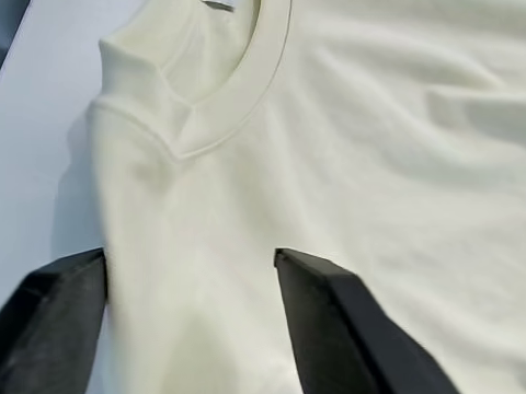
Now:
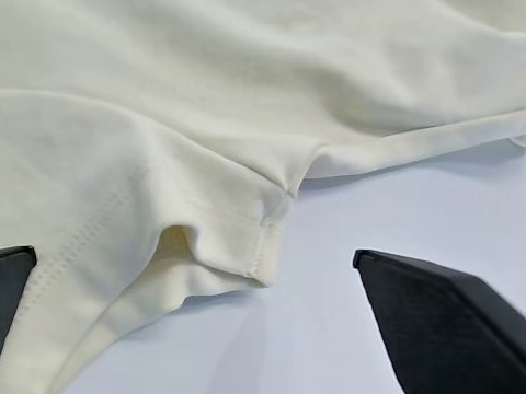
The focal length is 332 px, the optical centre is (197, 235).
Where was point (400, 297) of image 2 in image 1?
on the gripper
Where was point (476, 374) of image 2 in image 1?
on the gripper
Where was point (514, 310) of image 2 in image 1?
on the gripper
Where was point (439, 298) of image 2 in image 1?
on the gripper
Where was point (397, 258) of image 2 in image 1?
on the gripper
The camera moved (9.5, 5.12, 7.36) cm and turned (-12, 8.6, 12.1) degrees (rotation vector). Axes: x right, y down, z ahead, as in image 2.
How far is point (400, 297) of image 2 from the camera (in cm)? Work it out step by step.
In image 1: it moves with the camera, so can't triangulate
Estimated depth ≈ 7.8 cm
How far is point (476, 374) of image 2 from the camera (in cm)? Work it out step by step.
In image 1: it moves with the camera, so can't triangulate
Estimated depth ≈ 5.8 cm
